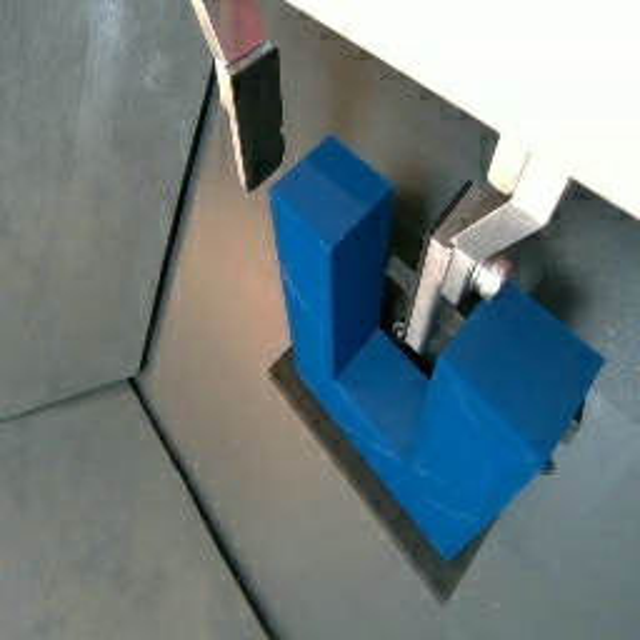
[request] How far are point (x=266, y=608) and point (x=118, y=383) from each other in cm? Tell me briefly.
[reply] Straight line: 21.1 centimeters.
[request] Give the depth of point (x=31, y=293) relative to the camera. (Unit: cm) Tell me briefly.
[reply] Roughly 32.7 centimeters.
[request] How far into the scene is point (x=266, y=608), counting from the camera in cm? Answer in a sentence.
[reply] The depth is 28.8 centimeters.
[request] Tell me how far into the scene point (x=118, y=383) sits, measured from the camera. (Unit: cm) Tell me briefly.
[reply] 37.7 centimeters, roughly.
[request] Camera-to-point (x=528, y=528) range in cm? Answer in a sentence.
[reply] That's 17.7 centimeters.
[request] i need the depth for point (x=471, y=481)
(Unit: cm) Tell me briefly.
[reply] Somewhere near 11.7 centimeters.
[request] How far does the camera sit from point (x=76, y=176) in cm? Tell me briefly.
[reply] Somewhere near 29.4 centimeters.
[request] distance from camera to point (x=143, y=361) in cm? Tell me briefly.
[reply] Maybe 36.7 centimeters.
